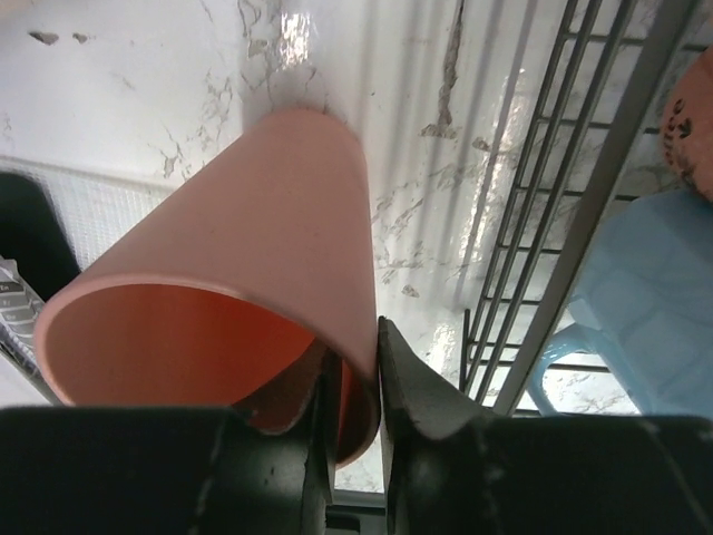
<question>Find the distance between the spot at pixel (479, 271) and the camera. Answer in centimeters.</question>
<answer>24.2 cm</answer>
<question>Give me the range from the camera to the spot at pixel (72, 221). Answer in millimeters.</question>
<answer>231 mm</answer>
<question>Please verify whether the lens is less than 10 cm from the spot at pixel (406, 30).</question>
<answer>no</answer>
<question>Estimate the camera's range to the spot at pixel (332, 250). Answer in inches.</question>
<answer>4.4 in</answer>
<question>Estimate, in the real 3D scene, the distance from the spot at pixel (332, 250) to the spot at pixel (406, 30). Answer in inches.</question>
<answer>4.5 in</answer>
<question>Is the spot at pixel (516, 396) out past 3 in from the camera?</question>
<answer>yes</answer>
